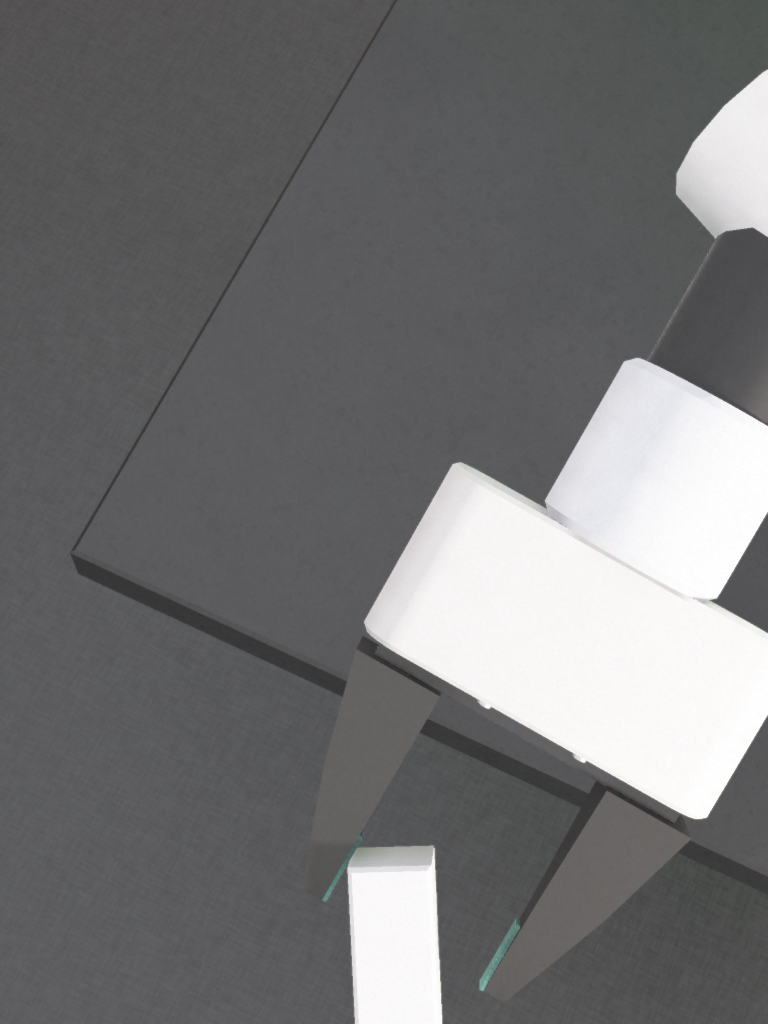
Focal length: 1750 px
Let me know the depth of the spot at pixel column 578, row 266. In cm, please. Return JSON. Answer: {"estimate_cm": 82.6}
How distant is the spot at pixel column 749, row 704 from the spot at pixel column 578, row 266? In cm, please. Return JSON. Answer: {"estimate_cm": 33.9}
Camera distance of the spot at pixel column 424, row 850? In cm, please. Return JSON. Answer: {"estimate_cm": 57.3}
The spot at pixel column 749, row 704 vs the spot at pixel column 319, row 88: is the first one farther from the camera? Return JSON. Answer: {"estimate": false}
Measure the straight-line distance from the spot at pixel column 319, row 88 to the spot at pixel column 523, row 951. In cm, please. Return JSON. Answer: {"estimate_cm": 134.3}
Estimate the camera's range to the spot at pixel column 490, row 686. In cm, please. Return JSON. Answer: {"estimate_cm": 54.1}
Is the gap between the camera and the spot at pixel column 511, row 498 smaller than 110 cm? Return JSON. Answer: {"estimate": true}
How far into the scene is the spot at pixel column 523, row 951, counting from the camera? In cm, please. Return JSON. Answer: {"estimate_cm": 56.2}
